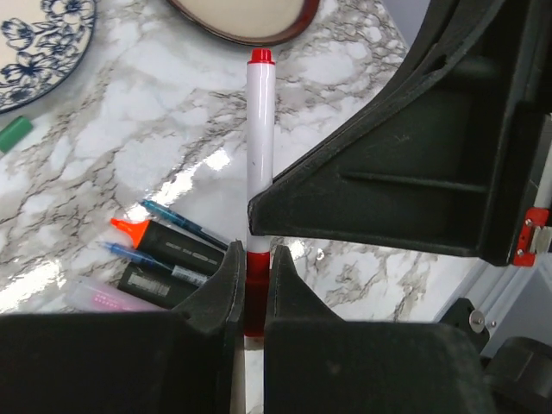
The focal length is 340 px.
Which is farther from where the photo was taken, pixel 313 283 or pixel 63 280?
pixel 313 283

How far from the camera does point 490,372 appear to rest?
1.056 feet

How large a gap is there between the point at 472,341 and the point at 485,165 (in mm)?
394

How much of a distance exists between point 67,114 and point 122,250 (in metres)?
0.123

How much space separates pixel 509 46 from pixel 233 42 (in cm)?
30.4

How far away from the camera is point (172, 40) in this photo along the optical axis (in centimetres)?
32.6

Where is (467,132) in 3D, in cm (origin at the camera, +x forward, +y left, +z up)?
(11.9, -6.7, 2.8)

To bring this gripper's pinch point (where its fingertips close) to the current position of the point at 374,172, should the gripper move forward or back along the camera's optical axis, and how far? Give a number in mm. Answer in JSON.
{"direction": "back", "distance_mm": 29}

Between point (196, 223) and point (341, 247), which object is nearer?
point (196, 223)

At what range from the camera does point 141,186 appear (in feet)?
0.971

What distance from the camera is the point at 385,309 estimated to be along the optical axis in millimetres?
390

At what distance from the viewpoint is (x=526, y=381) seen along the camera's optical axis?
0.945 ft

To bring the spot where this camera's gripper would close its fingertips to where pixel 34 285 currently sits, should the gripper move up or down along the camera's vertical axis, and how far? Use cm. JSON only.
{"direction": "down", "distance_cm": 3.7}

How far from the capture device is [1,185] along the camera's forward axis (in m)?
0.253

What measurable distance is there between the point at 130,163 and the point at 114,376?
294 mm

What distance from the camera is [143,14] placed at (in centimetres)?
31.8

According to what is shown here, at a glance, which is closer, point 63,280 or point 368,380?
point 368,380

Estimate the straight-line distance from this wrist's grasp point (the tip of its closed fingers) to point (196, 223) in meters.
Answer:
0.177

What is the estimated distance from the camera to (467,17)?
0.108 meters

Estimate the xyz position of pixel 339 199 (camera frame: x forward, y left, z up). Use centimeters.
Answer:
(12.1, -2.2, 0.4)

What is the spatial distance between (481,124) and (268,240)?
0.084 meters

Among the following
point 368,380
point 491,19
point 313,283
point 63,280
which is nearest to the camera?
point 368,380

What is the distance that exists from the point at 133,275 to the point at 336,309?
209mm

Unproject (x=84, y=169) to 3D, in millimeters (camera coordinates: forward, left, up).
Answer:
(278, 161, 35)

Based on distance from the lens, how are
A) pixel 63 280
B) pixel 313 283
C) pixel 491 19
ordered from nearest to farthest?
pixel 491 19
pixel 63 280
pixel 313 283

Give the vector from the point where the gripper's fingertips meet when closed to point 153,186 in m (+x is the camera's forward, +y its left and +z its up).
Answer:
(0.151, 0.104, 0.040)

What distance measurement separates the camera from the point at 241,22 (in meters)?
0.351
